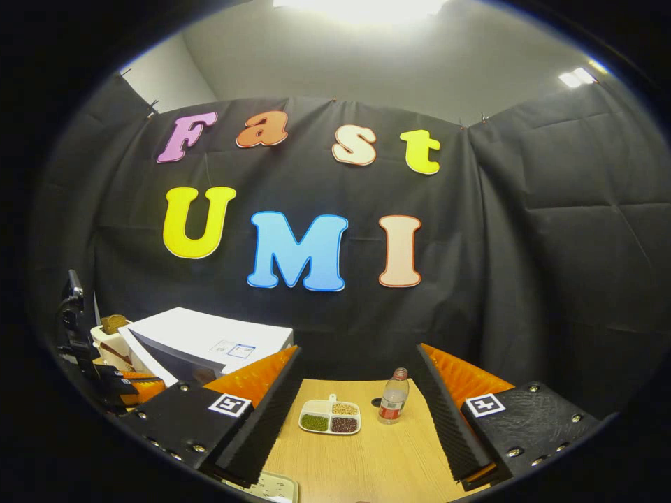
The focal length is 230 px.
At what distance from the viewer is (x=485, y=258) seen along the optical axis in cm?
72.8

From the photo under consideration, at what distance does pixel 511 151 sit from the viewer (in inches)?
22.80

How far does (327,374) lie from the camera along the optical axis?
73.1cm

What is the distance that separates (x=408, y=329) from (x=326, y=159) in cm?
80.6

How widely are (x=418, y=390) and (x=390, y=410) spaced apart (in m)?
0.231

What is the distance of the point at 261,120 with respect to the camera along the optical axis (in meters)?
0.780

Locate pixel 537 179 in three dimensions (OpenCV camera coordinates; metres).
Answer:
(0.662, -0.285, 0.480)

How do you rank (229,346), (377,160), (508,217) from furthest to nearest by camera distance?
(377,160) > (508,217) > (229,346)

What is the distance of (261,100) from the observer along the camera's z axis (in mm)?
789

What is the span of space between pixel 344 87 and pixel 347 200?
0.786 m

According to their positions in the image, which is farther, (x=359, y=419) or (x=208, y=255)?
(x=208, y=255)

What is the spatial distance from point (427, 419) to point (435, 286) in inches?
21.93

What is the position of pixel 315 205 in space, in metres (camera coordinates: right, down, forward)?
(-0.073, -0.185, 0.784)

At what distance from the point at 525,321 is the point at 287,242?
0.883 meters

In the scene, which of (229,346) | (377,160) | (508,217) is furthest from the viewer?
(377,160)

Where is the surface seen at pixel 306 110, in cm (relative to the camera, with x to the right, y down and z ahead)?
(-15.2, -72.4, 81.6)

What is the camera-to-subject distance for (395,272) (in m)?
0.792

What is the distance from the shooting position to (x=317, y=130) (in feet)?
2.659

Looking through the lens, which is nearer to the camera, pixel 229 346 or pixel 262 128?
pixel 229 346

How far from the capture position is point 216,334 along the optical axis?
1.467ft

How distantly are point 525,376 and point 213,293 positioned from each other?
1169mm

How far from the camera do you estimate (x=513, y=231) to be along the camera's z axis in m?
0.615
